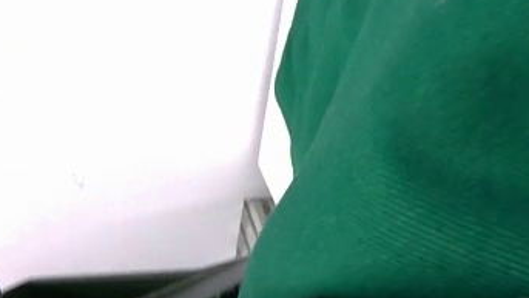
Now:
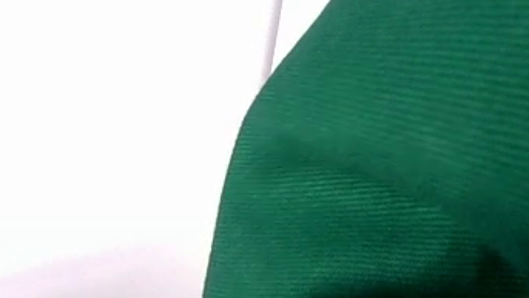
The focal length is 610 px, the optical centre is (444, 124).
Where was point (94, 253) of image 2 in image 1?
[118, 86]
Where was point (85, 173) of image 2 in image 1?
[103, 1]
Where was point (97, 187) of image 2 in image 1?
[117, 17]
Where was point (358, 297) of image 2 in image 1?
on the gripper
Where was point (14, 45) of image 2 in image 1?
out of view
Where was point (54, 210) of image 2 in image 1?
[73, 39]
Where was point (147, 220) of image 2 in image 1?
[170, 54]
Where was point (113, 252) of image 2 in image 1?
[137, 85]
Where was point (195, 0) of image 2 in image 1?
out of view
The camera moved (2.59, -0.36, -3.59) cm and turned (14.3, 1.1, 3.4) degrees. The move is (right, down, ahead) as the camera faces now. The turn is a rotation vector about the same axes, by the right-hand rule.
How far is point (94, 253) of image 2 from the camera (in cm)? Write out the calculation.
In image 1: (118, 86)
Lens distortion: small
Corrected for the turn = (118, 86) rotated by (-14.3, -1.1, -3.4) degrees = (99, 261)
Parallax in y = 261 − 253 = 8 px, too small to triangulate
Estimated depth ≈ 56.9 cm
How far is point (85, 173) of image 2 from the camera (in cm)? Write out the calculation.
In image 1: (103, 1)
Lens distortion: small
Corrected for the turn = (103, 1) rotated by (-14.3, -1.1, -3.4) degrees = (90, 175)
Parallax in x = 90 − 85 = 5 px, too small to triangulate
Estimated depth ≈ 55.6 cm
